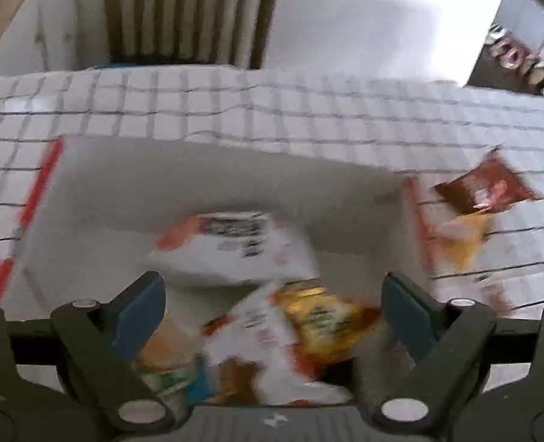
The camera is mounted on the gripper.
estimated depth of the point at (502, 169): 42.1 centimeters
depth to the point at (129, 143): 30.9 centimeters
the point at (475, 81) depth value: 217.7 centimeters
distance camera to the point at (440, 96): 59.5 centimeters
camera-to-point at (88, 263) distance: 35.3 centimeters
